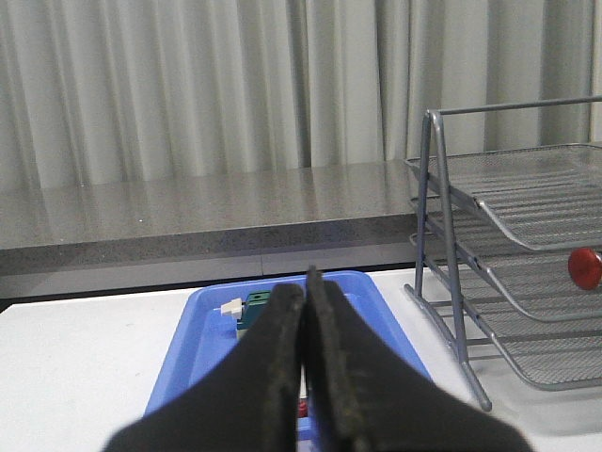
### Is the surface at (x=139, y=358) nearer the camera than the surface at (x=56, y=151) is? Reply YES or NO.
YES.

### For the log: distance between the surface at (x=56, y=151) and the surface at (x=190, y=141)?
34.8 centimeters.

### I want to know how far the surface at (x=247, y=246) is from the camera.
72.8 centimeters.

